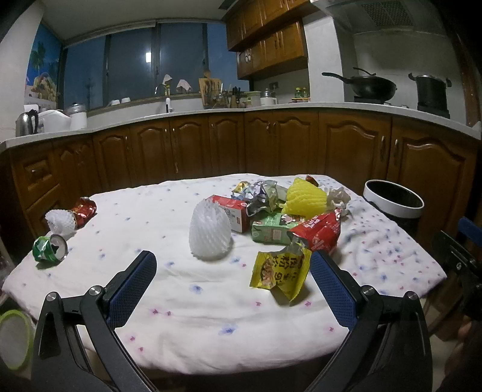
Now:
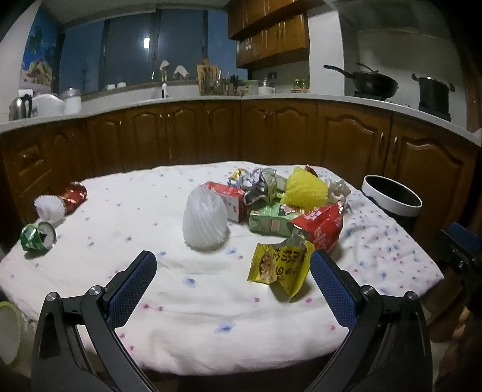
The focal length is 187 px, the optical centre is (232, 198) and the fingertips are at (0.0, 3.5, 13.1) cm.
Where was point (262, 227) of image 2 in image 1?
[264, 237]
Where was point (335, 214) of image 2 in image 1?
[332, 221]
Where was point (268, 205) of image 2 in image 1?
[269, 216]
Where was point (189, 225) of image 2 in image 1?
[195, 236]
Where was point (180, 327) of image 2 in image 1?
[186, 330]
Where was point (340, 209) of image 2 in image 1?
[338, 216]
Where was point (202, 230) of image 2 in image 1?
[207, 241]
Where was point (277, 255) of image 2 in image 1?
[275, 261]
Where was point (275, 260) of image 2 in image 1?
[274, 266]
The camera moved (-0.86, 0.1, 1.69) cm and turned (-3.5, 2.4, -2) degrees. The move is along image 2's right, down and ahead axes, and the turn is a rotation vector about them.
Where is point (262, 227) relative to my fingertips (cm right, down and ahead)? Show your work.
In image 1: (264, 237)
Lens distortion: small
Without the rotation = (264, 237) rotated by (3.5, -2.4, 2) degrees = (255, 226)
Disparity in x = 255 - 262 = -7 px, too small to triangulate
Estimated depth ~ 28.0 cm
Right of the camera = (x - centre x) * depth / focal length = (262 - 232) * 28.0 / 187 = 4.5 cm
Down from the camera = (y - centre y) * depth / focal length = (227 - 198) * 28.0 / 187 = 4.3 cm
From the fingertips = (right, down, depth) - fingertips = (4.5, 4.3, 28.0) - (0.0, 3.5, 13.1) = (4.5, 0.8, 14.9) cm
Is that point where the fingertips would close? no
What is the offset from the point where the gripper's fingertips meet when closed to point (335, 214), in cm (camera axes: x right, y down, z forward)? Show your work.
In image 1: (332, 221)
Lens distortion: large, but it has little effect on this depth
Without the rotation = (332, 221) rotated by (3.5, -2.4, 2) degrees = (321, 212)
Disparity in x = 321 - 335 = -14 px
Pixels from centre = 321 - 232 = 89 px
Depth = (focal length * move right - pixels from centre * move ahead) / disparity = (187 * (-0.86) - 89 * 1.69) / (-14) = (-160.82 - 150.41) / (-14) = -311.23 / (-14) = 22.2 cm
Right of the camera ~ 13.8 cm
Down from the camera ~ 2.1 cm
From the fingertips = (right, down, depth) - fingertips = (13.8, 2.1, 22.2) - (0.0, 3.5, 13.1) = (13.8, -1.4, 9.1) cm
Is that point where the fingertips would close? no
